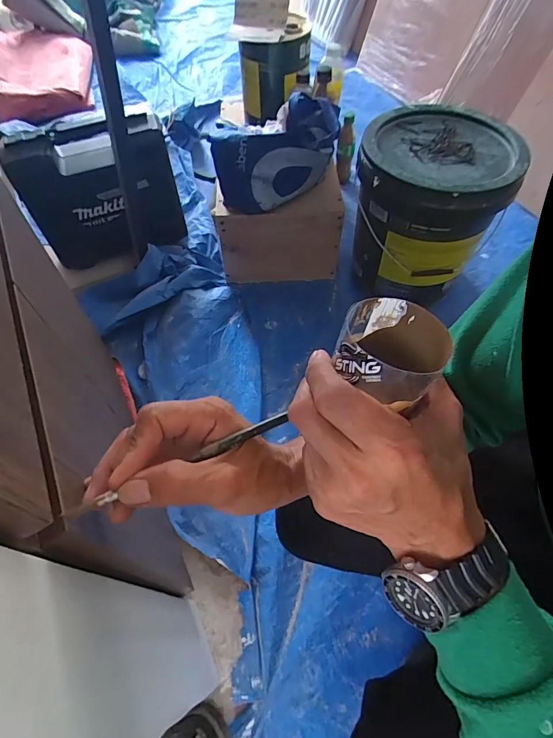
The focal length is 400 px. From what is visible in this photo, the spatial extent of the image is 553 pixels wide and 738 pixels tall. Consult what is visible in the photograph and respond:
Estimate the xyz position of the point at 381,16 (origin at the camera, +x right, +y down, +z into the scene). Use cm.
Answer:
(37.6, -126.1, 142.9)

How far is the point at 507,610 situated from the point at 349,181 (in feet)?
4.04

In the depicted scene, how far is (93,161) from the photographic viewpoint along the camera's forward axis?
84.9 centimetres

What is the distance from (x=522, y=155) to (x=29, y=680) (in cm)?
93.4

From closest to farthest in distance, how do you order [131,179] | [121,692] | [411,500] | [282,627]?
[411,500] < [121,692] < [282,627] < [131,179]

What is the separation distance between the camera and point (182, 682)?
0.40 meters

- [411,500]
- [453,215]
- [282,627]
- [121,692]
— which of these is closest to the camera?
[411,500]

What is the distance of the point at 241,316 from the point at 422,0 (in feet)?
4.22

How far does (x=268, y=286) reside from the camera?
98.7cm

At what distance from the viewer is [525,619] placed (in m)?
0.22

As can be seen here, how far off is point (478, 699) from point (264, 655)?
452 mm

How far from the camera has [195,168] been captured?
1.27 m

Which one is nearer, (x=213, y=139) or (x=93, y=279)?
(x=213, y=139)

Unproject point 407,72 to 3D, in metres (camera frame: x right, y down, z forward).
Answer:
(0.466, -1.054, 1.420)

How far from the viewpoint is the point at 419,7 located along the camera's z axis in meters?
1.33

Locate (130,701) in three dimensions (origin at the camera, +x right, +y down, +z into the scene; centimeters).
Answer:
(-9.9, 22.5, 27.0)

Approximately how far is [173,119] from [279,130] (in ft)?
2.31

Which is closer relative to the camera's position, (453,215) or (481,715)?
(481,715)

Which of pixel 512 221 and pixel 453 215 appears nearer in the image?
pixel 453 215

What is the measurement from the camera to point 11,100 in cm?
130.8

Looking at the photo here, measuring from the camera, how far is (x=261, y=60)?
863 millimetres

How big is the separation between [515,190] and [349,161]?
602mm

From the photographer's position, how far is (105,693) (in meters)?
0.24
